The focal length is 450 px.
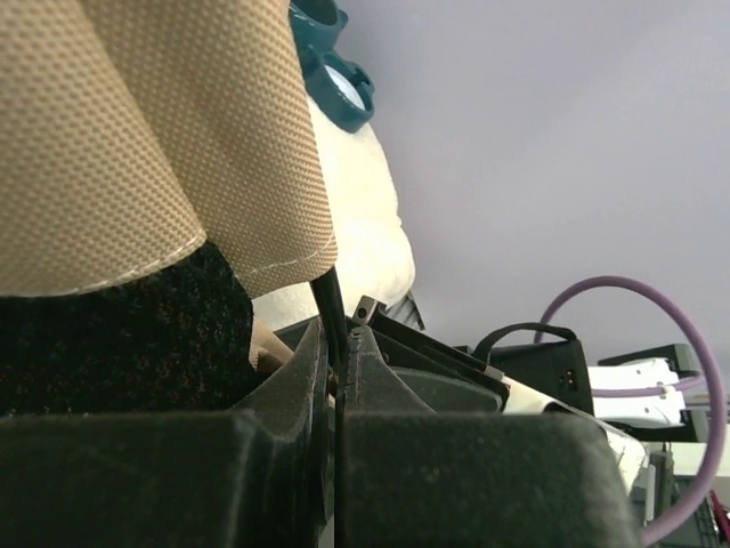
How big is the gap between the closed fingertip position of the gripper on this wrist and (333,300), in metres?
0.04

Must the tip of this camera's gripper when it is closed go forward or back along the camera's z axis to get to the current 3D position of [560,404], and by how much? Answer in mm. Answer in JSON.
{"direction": "forward", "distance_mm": 88}

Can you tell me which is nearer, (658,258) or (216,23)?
(216,23)

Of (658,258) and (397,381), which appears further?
(658,258)

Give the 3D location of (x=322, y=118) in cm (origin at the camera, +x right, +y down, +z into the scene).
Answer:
(-6.1, -21.5, 59.5)

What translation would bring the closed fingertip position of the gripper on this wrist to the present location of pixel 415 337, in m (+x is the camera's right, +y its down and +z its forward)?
(0.033, 0.013, 0.096)

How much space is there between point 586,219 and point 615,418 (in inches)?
15.64

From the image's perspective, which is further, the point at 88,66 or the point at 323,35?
the point at 323,35

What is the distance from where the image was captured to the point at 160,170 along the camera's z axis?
75mm

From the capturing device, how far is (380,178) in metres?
0.67

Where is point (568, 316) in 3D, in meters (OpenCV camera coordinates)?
(0.350, 0.065, 0.777)

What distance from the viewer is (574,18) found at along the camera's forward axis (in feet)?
1.94

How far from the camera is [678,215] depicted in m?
0.64

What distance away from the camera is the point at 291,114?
0.08m

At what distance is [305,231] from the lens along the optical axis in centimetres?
9.4

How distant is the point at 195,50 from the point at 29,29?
0.065ft

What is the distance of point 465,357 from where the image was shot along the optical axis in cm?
23.9

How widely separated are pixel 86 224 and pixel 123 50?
28mm

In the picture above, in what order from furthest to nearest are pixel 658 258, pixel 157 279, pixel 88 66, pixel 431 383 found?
pixel 658 258, pixel 431 383, pixel 157 279, pixel 88 66

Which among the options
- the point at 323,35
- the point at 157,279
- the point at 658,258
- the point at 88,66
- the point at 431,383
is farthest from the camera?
the point at 658,258

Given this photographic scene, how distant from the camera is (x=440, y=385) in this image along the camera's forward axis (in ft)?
0.68

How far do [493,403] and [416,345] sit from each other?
2.06 inches

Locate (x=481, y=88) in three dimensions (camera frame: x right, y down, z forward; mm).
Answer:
(173, -289, 674)

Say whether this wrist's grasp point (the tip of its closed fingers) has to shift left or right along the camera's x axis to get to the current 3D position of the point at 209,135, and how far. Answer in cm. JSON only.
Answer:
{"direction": "left", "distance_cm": 2.0}

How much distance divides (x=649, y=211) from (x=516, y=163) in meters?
0.21

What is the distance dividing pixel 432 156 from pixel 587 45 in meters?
0.27

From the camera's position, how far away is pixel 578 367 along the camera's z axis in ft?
0.90
